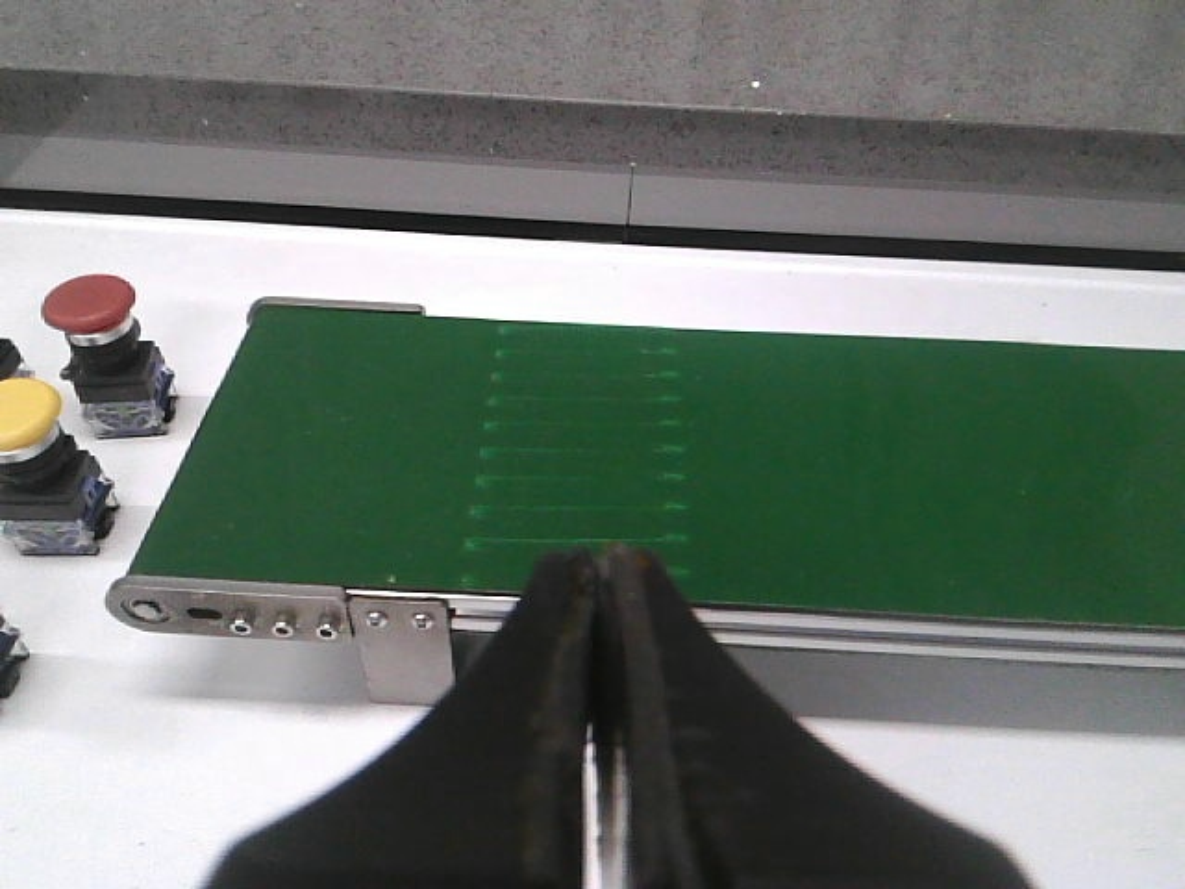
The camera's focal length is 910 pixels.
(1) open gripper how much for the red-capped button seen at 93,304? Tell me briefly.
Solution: The red-capped button seen at 93,304 measures 1.5 in across.
